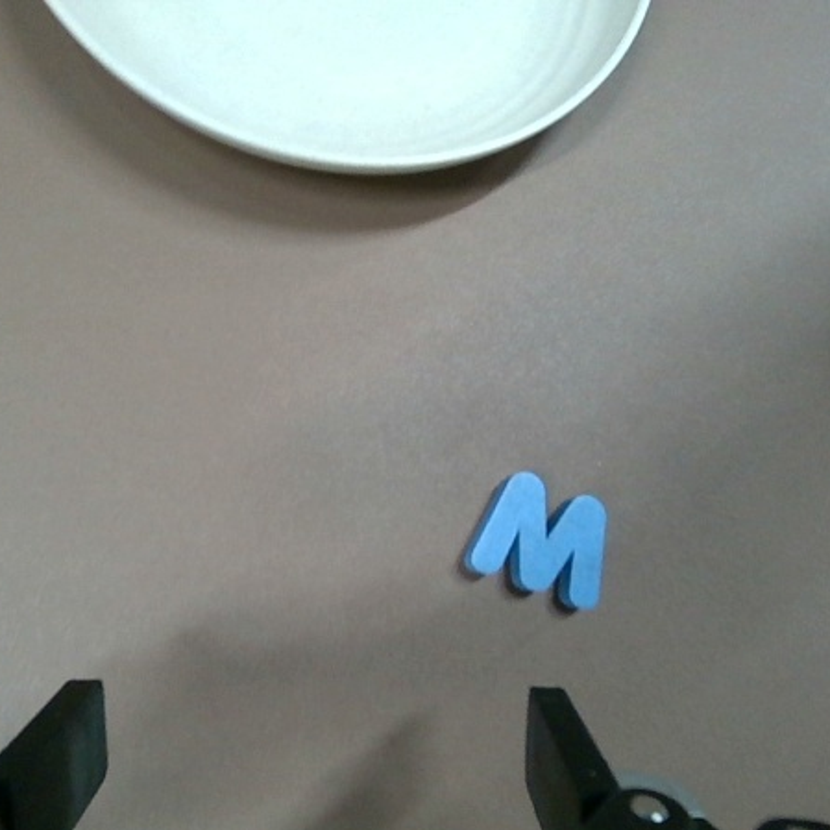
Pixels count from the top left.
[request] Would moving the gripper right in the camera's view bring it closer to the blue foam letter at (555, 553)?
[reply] Yes.
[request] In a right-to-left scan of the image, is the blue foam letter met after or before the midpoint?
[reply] Before.
